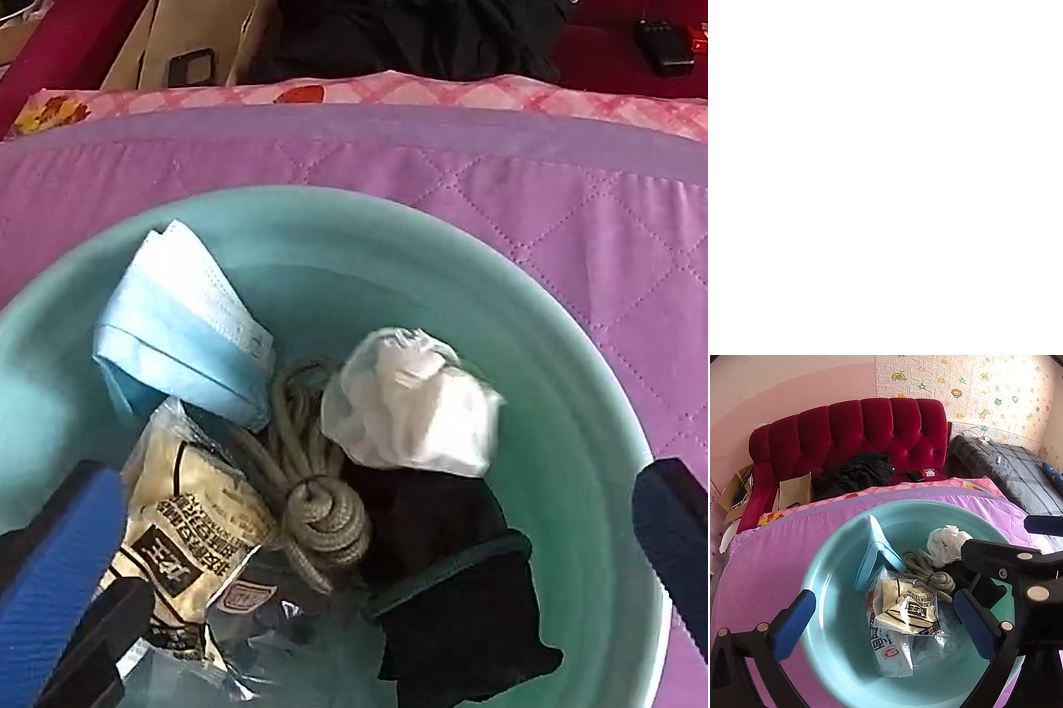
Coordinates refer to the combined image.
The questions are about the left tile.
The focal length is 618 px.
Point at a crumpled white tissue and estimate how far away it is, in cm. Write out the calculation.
Position in the image: (411, 414)
Edge pixels: (406, 468), (419, 330)
Size in pixels = √((419 − 406)² + (468 − 330)²) = 139 px
Real size ≈ 4.3 cm
Depth = focal length × real size ÷ size in pixels = 618 × 4.3 ÷ 139 = 19.1 cm
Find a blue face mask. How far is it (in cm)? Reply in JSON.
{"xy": [181, 328], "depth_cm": 20.8}
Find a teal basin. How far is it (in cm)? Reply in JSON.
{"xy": [597, 423], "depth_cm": 17.2}
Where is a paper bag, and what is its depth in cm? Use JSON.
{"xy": [196, 23], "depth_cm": 89.7}
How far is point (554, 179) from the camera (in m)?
0.320
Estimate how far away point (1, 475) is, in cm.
21.5
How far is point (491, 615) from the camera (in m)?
0.166
